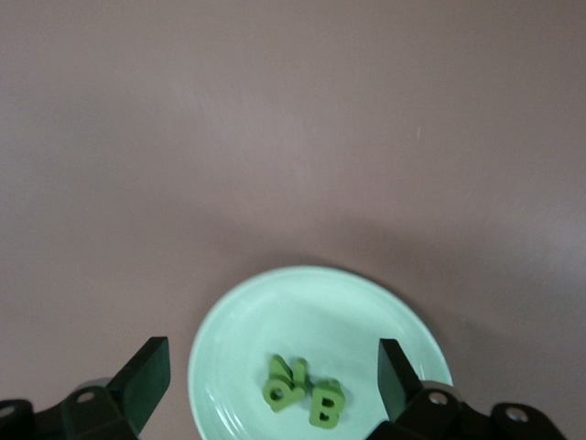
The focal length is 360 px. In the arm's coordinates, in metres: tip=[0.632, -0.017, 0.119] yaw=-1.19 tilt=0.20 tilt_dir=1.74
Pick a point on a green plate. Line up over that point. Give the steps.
Green plate: pixel (324, 315)
Going straight down, the gripper lands at: (311, 296)
Error right in the picture ≈ 0.010 m
Error up in the picture ≈ -0.016 m
Picture right, in the arm's axes = (cos(yaw), sin(yaw)) = (cos(-1.19), sin(-1.19)) = (0.372, -0.928)
Picture up, in the arm's axes = (-sin(yaw), cos(yaw)) = (0.928, 0.372)
Move = error right × picture right + error up × picture up = 0.010 × (0.372, -0.928) + (-0.016) × (0.928, 0.372) = (-0.011, -0.015) m
New position = tip + move = (0.632, -0.017) + (-0.011, -0.015) = (0.621, -0.032) m
Length of the move = √((-0.011)² + (-0.015)²) = 0.019 m
Already lined up (within 0.02 m)? 0.019 < 0.02, so yes
